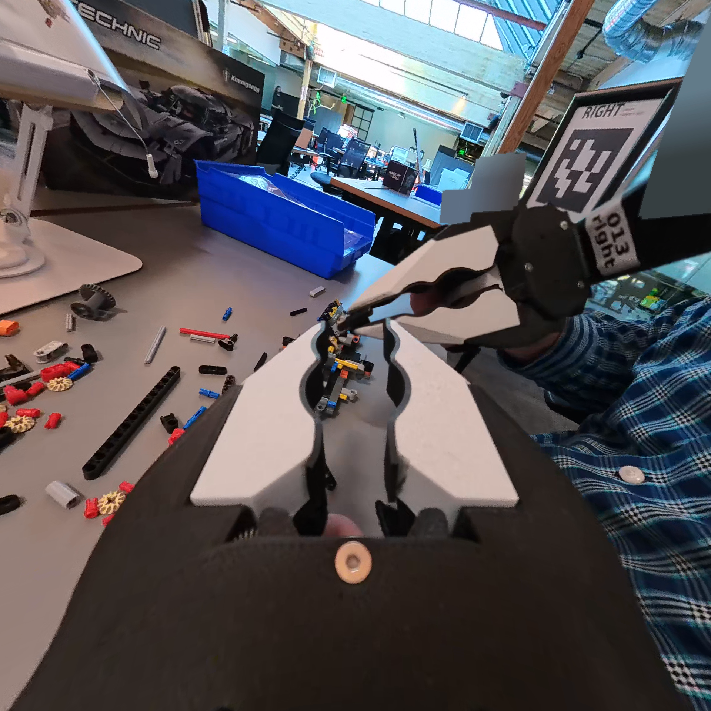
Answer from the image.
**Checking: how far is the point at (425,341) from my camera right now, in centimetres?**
17 centimetres.

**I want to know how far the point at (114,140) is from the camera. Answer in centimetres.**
50 centimetres.

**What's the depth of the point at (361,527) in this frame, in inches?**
8 inches.

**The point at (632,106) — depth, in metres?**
0.56 metres.

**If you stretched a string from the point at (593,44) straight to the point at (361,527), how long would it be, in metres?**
7.11 metres.

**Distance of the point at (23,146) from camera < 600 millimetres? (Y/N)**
Y.

